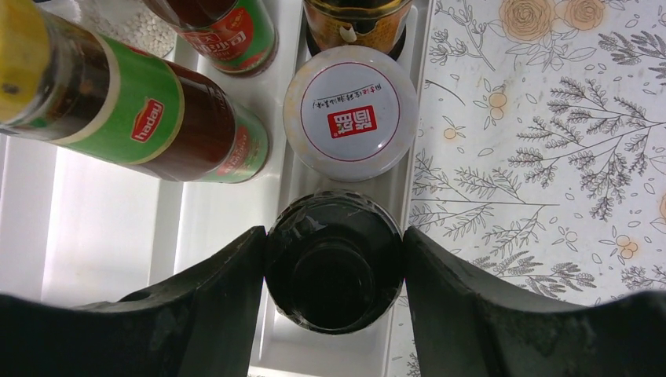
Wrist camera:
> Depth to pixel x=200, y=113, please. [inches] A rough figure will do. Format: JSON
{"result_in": 5}
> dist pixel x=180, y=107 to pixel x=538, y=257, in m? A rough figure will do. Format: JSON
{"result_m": 0.25}
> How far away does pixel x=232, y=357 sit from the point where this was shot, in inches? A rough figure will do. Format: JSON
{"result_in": 4}
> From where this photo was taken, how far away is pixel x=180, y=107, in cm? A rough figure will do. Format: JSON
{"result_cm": 12}
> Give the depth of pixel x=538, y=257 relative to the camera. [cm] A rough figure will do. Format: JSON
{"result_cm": 25}
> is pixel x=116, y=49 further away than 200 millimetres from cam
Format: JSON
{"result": false}
